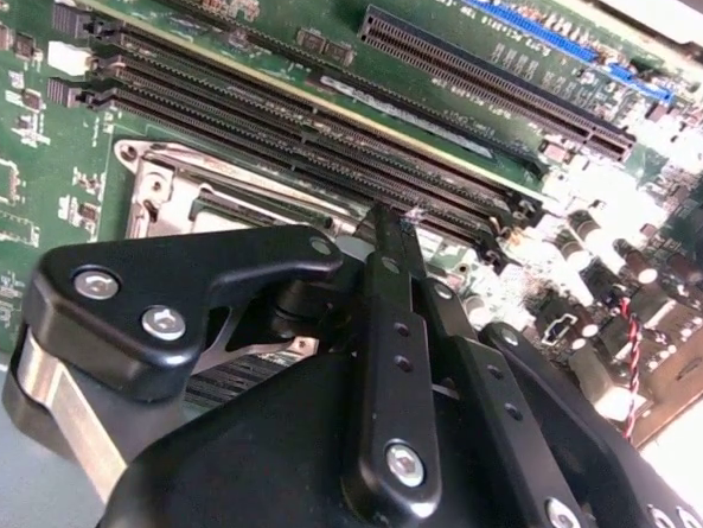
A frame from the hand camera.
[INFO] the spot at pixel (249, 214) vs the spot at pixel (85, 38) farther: the spot at pixel (249, 214)
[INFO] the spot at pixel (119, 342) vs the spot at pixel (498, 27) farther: the spot at pixel (498, 27)
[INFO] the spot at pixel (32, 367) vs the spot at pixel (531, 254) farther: the spot at pixel (531, 254)
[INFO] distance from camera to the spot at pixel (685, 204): 16.3 cm
